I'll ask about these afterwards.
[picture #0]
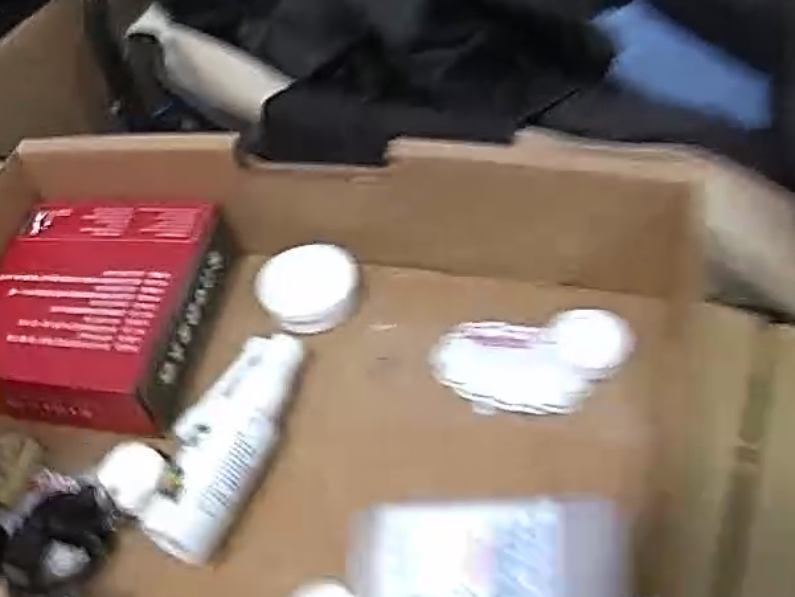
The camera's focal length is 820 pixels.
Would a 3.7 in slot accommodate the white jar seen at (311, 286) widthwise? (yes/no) Yes.
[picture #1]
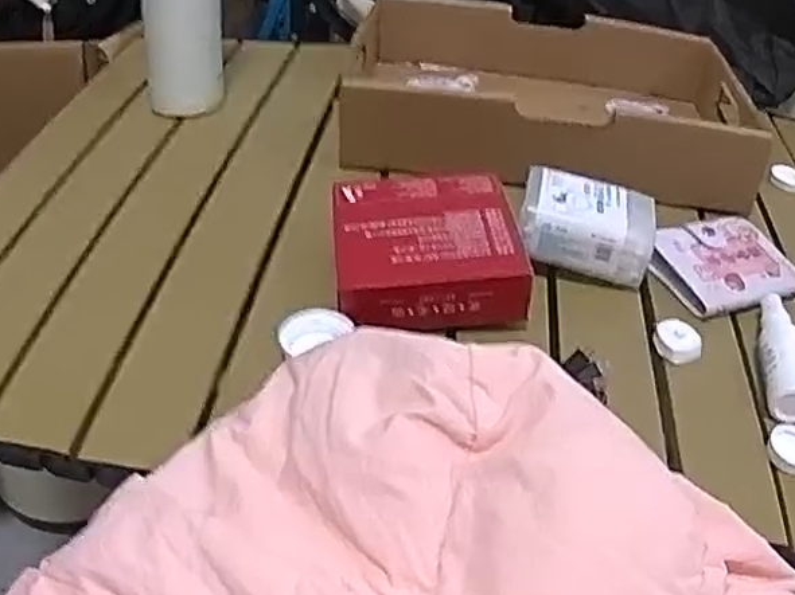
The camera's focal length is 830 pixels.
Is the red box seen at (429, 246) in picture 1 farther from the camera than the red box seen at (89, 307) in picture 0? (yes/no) Yes.
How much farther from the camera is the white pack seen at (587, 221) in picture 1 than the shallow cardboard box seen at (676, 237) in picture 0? 7.3 in.
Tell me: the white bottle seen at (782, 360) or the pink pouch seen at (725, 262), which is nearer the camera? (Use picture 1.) The white bottle.
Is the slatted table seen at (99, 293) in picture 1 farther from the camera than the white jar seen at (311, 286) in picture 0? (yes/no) Yes.
